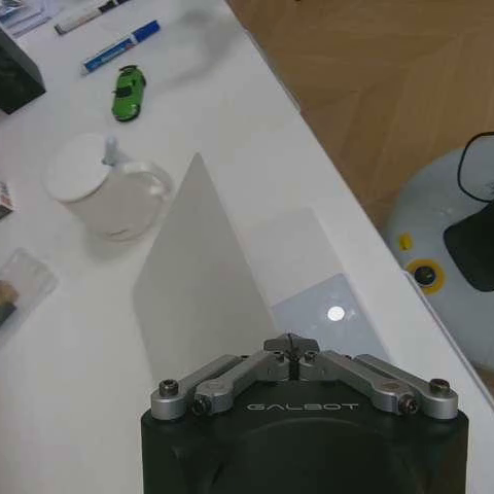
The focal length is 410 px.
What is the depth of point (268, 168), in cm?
46.8
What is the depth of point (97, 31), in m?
0.657
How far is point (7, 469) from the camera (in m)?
0.409
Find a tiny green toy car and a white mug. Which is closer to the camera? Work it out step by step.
Tiny green toy car: pixel (129, 93), depth ~ 55.5 cm
White mug: pixel (115, 192), depth ~ 41.4 cm
Compare the depths: 41.4 < 55.5
Closer to the camera: white mug
